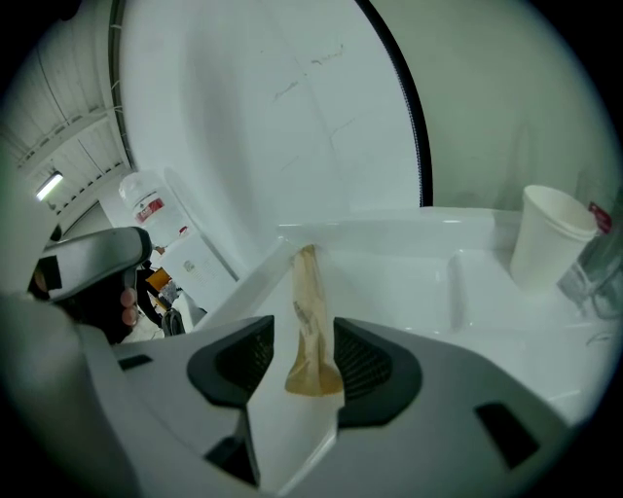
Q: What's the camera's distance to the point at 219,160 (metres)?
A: Maybe 0.288 m.
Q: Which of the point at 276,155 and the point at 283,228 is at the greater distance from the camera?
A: The point at 283,228 is more distant.
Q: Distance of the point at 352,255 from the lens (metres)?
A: About 0.201 m from the camera.
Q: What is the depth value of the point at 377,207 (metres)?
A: 0.181 m from the camera.
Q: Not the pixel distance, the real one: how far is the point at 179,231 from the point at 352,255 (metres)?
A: That's roughly 0.931 m.
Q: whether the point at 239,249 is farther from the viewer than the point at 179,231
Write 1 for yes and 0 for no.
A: 0
